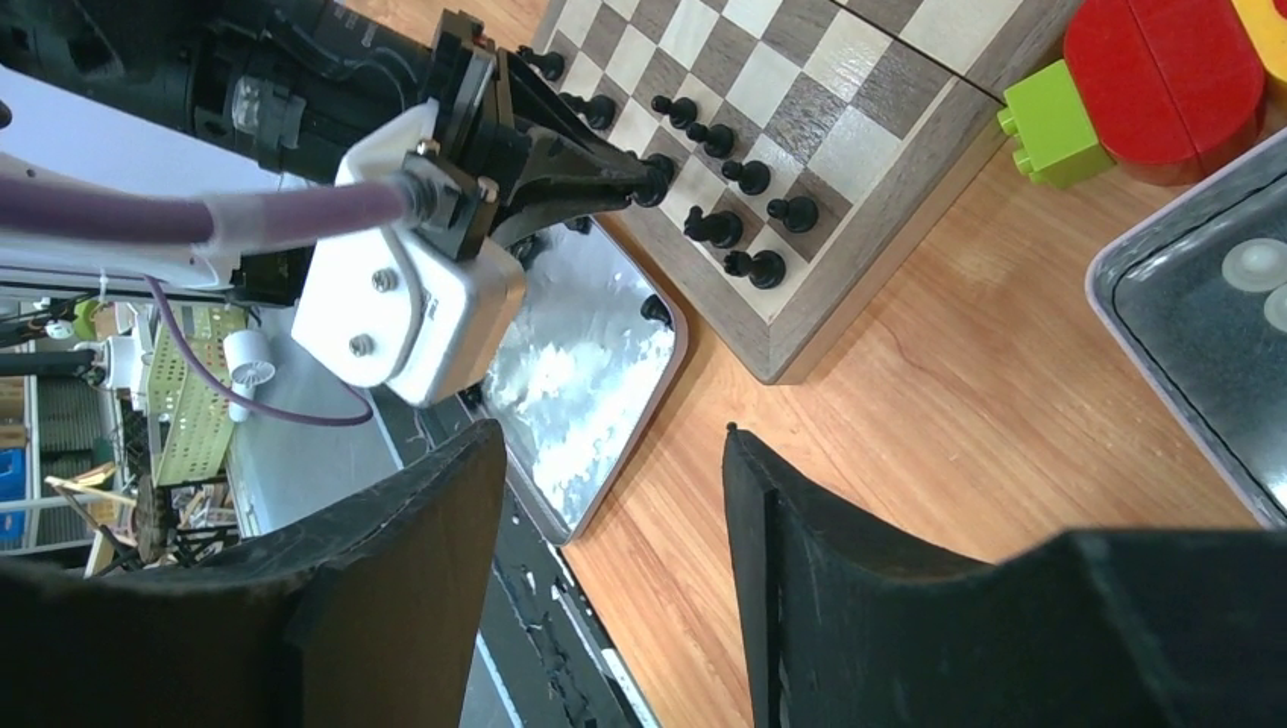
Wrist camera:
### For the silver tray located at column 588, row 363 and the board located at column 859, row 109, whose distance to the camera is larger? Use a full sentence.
In this photo, of the silver tray located at column 588, row 363 and the board located at column 859, row 109, the more distant one is the silver tray.

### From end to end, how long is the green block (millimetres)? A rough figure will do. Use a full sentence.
In real life, the green block is about 40 mm long.

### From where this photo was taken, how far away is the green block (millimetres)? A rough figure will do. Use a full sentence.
The green block is at a depth of 209 mm.

